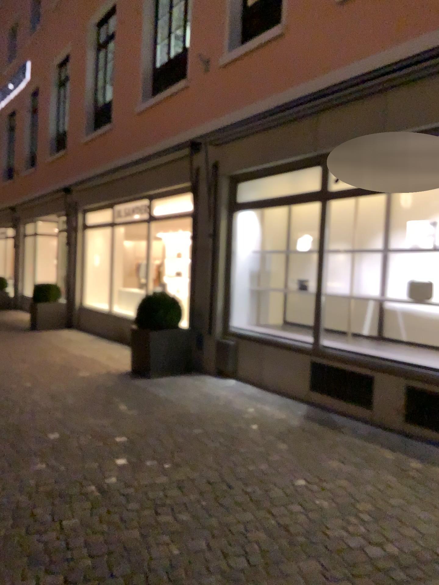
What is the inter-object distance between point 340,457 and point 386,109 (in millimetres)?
2824

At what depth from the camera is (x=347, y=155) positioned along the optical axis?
15.1 ft

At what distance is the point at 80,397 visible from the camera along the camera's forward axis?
4.93 meters

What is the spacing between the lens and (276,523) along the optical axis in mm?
2609

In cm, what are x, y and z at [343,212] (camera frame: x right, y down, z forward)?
(125, -74, 497)

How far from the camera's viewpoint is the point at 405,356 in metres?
4.29

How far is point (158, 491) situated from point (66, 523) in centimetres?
58

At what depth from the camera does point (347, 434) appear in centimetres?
402

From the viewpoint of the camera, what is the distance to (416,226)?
4.55 meters

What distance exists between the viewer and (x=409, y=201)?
450 cm

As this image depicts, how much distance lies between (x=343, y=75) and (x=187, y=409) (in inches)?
131

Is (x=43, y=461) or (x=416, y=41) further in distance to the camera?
(x=416, y=41)

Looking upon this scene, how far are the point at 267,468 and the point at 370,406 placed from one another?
58.8 inches

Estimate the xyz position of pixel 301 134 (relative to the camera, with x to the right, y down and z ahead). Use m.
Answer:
(0.83, -1.52, 4.95)

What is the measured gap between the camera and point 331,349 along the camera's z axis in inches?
188

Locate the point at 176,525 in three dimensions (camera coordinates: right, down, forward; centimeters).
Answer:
(-22, 125, 258)

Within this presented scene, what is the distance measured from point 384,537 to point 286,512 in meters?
0.52

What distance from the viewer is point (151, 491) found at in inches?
117

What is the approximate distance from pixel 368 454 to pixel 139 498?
5.54 ft
